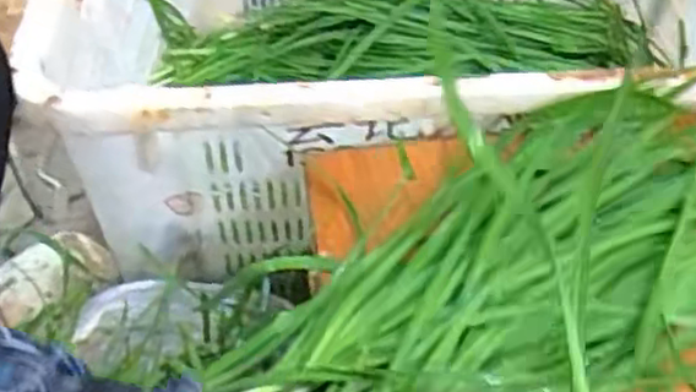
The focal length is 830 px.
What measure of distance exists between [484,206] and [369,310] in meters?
0.101

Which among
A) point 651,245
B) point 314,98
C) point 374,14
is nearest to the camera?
point 651,245

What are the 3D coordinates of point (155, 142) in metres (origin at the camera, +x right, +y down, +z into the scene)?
(-0.143, -0.042, 0.651)

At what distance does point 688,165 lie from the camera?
0.576 m

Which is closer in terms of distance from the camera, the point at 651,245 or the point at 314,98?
the point at 651,245

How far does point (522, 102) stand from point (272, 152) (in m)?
0.201

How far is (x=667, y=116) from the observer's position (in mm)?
616

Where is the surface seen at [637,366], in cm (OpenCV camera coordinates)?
(17.3, 10.1, 48.9)

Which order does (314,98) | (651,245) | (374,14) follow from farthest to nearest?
(374,14) > (314,98) > (651,245)

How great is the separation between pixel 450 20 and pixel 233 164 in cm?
37.3

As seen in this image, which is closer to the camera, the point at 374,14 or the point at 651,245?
the point at 651,245

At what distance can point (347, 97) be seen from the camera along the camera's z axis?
600mm

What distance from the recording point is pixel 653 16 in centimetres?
90.0

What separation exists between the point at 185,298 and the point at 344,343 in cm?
28.3

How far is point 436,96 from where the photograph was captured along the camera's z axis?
603mm

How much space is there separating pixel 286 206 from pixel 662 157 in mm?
309

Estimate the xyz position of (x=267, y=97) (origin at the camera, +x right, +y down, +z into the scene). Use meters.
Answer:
(-0.056, -0.071, 0.600)

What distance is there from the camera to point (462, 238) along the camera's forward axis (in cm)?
51.7

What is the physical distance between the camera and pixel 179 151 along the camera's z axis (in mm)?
675

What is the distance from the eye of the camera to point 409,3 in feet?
3.081

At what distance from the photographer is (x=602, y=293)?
1.667 feet

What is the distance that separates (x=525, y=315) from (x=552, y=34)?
0.565 m
